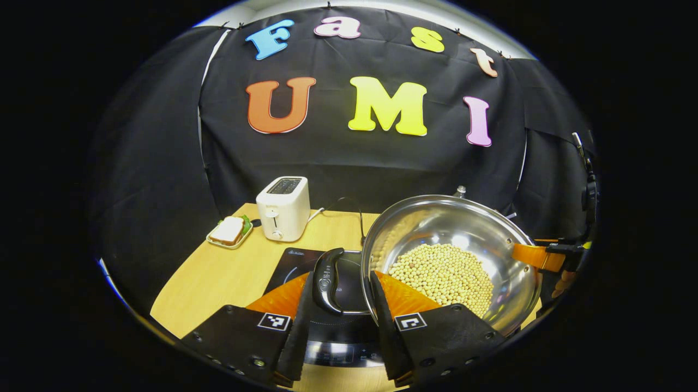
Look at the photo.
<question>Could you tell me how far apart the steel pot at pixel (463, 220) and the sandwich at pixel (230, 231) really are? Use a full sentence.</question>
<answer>Taking depth into account, the steel pot at pixel (463, 220) and the sandwich at pixel (230, 231) are 575 mm apart.</answer>
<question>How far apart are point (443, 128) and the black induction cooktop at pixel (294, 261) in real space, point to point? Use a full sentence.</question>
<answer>distance from point (443, 128) to the black induction cooktop at pixel (294, 261) is roughly 784 mm</answer>
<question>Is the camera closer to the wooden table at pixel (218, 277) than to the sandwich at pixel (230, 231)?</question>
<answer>Yes.</answer>
